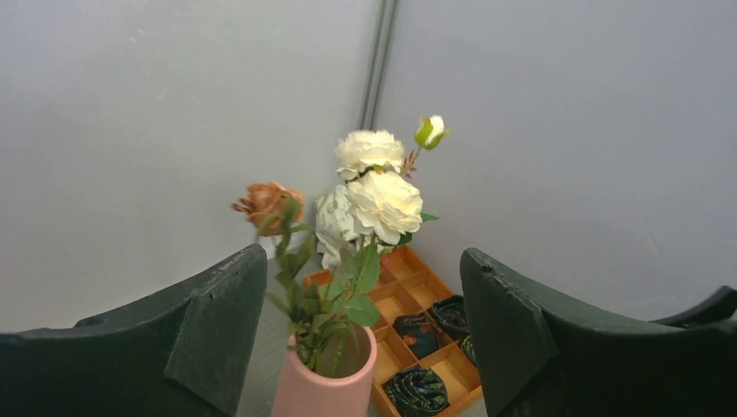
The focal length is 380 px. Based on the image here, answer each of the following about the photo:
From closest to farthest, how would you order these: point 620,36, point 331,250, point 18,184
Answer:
1. point 18,184
2. point 620,36
3. point 331,250

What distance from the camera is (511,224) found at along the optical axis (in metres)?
0.703

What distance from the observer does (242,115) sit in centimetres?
63.1

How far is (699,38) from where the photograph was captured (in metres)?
0.456

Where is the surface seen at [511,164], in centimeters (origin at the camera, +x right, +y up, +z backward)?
(25.4, 8.2, -66.5)

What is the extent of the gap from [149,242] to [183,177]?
0.415ft

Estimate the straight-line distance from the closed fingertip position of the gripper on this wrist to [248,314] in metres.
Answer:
0.047

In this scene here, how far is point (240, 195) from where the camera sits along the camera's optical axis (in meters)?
0.711

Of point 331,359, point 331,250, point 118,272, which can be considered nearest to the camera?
point 331,359

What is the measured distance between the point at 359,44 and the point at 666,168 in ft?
1.820

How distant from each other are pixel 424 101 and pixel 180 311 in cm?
72.7

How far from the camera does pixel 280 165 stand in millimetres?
746

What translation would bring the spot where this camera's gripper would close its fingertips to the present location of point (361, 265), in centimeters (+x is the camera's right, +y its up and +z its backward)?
(-0.5, -3.7, -22.8)

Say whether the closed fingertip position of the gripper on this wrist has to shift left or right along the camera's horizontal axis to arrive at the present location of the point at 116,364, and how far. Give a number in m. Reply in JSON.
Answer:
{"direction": "left", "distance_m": 0.039}

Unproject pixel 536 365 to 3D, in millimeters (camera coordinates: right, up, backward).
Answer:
(37, -34, -82)

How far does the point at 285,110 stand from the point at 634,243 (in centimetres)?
61.8

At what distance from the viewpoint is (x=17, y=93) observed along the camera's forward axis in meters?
0.414

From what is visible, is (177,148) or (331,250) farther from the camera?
(331,250)

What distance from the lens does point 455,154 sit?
2.427 feet

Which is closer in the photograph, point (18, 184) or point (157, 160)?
point (18, 184)

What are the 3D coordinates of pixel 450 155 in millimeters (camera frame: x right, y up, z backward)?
(164, 112, -748)

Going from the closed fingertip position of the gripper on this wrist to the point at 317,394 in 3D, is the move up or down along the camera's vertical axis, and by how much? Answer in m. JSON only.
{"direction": "down", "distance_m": 0.150}

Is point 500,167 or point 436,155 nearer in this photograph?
point 500,167

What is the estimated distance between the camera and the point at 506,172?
2.218 ft

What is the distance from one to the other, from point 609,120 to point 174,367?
24.78 inches

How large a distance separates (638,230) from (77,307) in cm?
87.2

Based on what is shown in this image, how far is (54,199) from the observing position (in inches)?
19.30
